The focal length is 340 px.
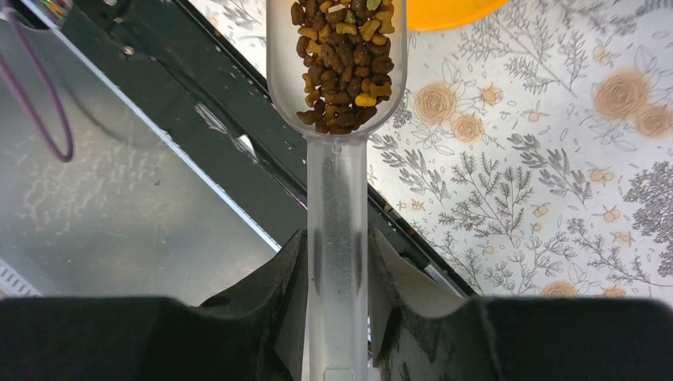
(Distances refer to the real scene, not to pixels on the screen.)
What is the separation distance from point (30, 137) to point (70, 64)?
0.394 feet

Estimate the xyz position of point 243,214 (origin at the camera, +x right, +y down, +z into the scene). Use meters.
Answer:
(-0.118, 0.025, 0.419)

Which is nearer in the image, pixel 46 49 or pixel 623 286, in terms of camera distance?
pixel 623 286

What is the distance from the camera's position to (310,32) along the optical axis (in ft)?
0.381

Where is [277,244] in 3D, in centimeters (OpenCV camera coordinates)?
(-7.7, 6.2, 42.3)

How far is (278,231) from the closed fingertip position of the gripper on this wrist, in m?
0.279

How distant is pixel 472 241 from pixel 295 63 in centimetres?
32.8

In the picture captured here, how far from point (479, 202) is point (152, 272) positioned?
1.410 ft

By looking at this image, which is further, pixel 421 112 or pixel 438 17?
pixel 421 112

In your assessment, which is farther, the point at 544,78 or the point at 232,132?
the point at 232,132

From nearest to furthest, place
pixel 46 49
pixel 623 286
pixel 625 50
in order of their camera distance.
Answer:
pixel 625 50 → pixel 623 286 → pixel 46 49

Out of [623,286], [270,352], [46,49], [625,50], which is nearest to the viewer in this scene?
[270,352]

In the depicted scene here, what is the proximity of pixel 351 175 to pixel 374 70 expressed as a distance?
0.123 ft

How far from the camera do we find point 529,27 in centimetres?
32.1

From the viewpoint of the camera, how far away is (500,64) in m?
0.334

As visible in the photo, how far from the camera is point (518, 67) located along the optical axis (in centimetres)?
33.2

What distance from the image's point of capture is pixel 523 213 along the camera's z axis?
36.8 centimetres

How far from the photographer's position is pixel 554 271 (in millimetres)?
379

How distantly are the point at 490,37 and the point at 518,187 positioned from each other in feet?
0.506

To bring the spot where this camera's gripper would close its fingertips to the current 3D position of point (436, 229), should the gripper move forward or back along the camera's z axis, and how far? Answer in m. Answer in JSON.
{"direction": "forward", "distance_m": 0.238}

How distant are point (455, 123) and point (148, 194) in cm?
38.0

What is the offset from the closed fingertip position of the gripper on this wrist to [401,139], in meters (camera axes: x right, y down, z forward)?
(0.067, -0.077, 0.218)

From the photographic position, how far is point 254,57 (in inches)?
14.55

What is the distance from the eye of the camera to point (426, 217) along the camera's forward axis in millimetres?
386

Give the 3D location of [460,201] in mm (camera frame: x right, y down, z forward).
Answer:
(132, 7, 375)

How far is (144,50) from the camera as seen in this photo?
383mm

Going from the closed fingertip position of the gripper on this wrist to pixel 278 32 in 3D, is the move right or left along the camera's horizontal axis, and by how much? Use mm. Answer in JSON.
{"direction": "left", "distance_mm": 20}
